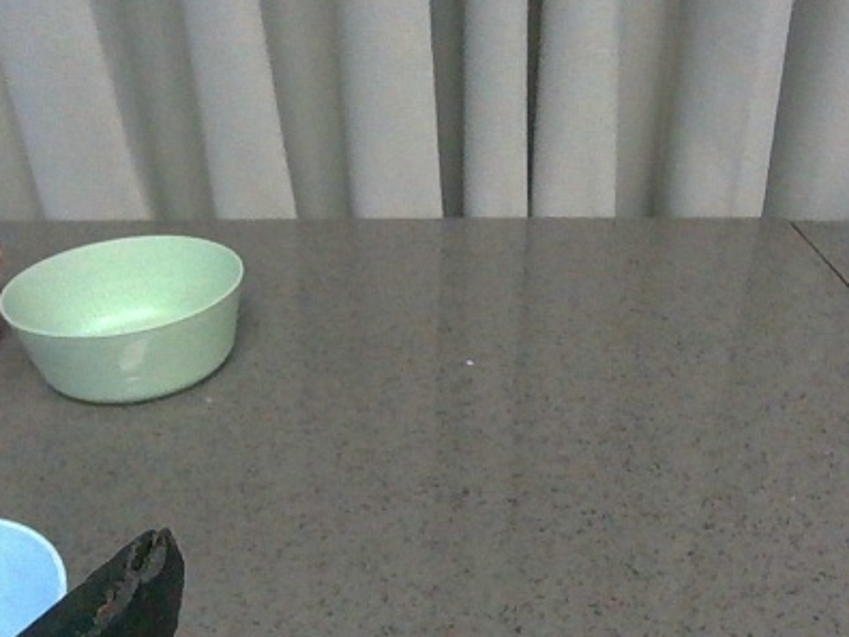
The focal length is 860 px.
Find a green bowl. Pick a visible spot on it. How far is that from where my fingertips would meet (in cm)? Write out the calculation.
Where the fingertips would meet: pixel (499, 547), depth ≈ 10.0 cm
Green bowl: pixel (153, 339), depth ≈ 38.7 cm
Ahead = object depth − fingertip depth = 38.7 − 10.0 = 28.7 cm
Right of the fingertips ≈ -13.4 cm
Down from the fingertips ≈ -3.0 cm
Distance = √(ahead² + right² + down²) = √(28.7² + (-13.4)² + (-3.0)²) = 31.8 cm
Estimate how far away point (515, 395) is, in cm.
41.7
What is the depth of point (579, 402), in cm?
41.3
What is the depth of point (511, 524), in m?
0.336
